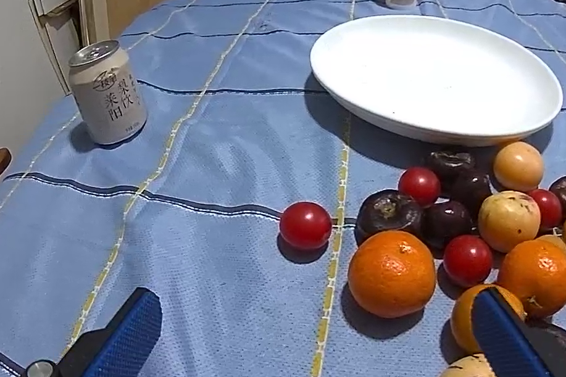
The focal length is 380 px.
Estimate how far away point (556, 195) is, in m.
0.236
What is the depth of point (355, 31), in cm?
41.2
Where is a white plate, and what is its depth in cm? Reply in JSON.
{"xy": [429, 79], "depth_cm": 37.7}
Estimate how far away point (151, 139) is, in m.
0.331
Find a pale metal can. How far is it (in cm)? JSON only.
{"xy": [103, 81], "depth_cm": 28.8}
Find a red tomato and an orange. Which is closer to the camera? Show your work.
Red tomato: at (305, 223), depth: about 22.4 cm
Orange: at (391, 271), depth: about 17.9 cm
Comparison: 17.9 < 22.4
Answer: orange
